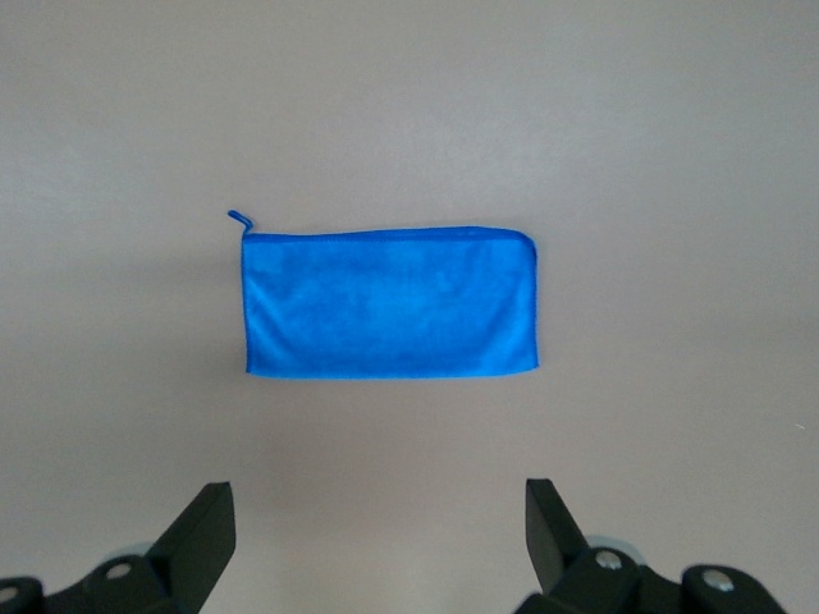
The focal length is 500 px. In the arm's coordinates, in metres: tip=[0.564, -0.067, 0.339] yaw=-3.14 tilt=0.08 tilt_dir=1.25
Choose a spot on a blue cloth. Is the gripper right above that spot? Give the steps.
Blue cloth: at (425, 301)
Going straight down, the gripper lands at: (407, 303)
Gap right in the image ≈ 0.019 m
Gap up in the image ≈ 0.001 m
Image right, in the arm's axes = (cos(yaw), sin(yaw)) = (cos(-3.14), sin(-3.14)) = (-1.000, -0.002)
Image up, in the arm's axes = (-sin(yaw), cos(yaw)) = (0.002, -1.000)
Move = gap right × image right + gap up × image up = 0.019 × (-1.000, -0.002) + 0.001 × (0.002, -1.000) = (-0.019, -0.001) m
Target = tip + move = (0.564, -0.067) + (-0.019, -0.001) = (0.545, -0.068) m
Distance to move = √((-0.019)² + (-0.001)²) = 0.019 m
Lined up (within 0.02 m)? 0.019 < 0.02, so yes
